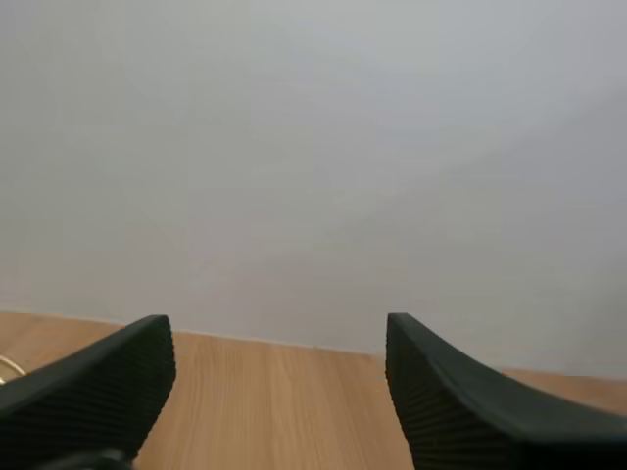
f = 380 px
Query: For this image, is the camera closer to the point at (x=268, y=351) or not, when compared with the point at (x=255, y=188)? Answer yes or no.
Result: No.
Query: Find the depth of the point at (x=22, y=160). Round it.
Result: 0.42 m.
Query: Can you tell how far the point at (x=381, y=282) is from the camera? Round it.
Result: 0.51 m.
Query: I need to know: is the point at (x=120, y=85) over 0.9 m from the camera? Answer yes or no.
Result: No.
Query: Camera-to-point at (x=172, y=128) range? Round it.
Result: 0.43 m.
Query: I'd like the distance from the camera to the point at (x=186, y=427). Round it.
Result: 0.37 m.
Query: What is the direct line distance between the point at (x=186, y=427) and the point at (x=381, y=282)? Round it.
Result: 0.28 m.
